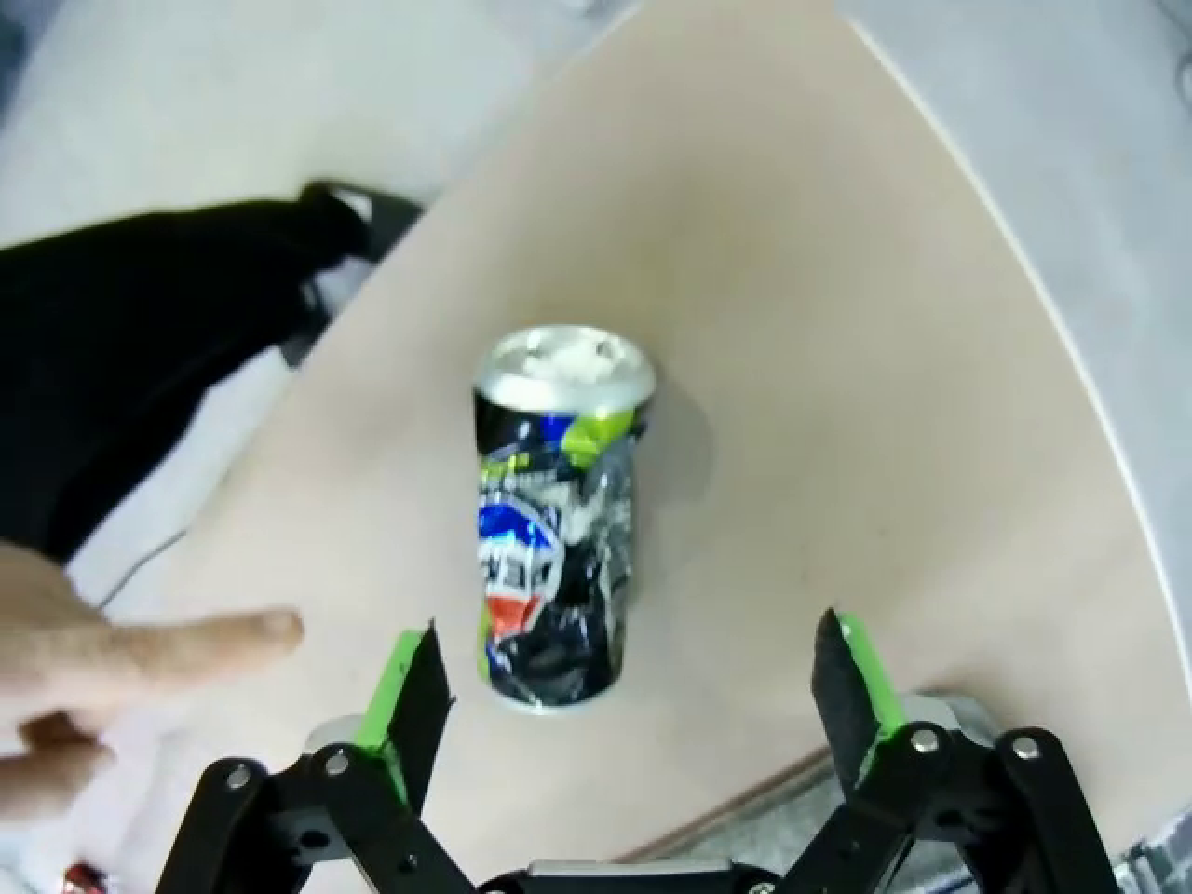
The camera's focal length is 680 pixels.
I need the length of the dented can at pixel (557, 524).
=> 4.7 inches
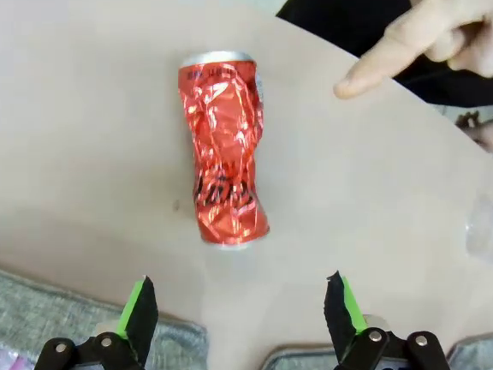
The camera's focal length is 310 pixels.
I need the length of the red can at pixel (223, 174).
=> 4.9 inches
